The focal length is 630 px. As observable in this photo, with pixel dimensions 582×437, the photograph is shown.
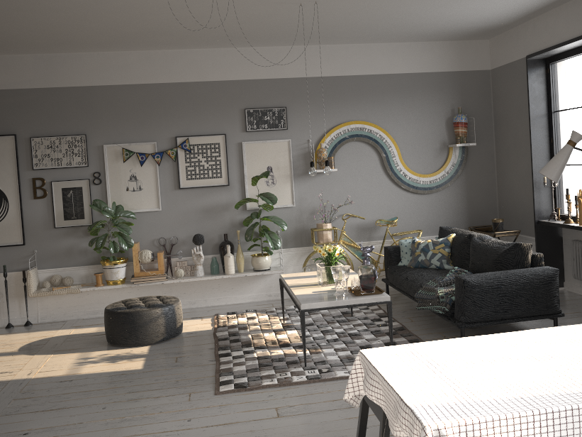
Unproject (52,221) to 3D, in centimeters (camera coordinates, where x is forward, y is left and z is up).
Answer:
(718, 268, -3)

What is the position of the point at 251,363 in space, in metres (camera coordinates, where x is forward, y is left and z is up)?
(5.06, 0.31, -1.15)

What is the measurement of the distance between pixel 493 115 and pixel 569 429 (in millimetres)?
6383

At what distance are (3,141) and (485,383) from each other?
20.9ft

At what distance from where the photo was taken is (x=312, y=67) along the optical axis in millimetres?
7426

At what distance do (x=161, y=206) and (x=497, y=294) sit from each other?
3.98 m

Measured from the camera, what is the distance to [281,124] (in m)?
7.41

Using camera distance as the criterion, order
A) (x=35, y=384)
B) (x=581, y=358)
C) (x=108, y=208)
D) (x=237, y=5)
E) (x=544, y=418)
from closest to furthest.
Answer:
1. (x=544, y=418)
2. (x=581, y=358)
3. (x=35, y=384)
4. (x=237, y=5)
5. (x=108, y=208)

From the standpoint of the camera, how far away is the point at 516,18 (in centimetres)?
657

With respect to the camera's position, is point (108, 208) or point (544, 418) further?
point (108, 208)

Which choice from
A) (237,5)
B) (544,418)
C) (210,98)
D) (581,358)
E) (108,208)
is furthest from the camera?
(210,98)

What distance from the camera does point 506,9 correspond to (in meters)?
6.11

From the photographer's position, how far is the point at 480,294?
4982 millimetres

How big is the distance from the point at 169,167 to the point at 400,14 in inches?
123

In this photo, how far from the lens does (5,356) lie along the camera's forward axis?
19.4 feet

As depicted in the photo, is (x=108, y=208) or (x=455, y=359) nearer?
(x=455, y=359)

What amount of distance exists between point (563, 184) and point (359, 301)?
340cm

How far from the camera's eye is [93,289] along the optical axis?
23.0ft

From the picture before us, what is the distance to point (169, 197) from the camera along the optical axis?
733cm

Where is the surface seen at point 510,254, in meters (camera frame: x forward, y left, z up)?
(5.36, -1.90, -0.31)

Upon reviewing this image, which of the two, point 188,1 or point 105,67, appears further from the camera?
point 105,67

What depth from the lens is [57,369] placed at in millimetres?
5400

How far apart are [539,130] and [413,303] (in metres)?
2.37
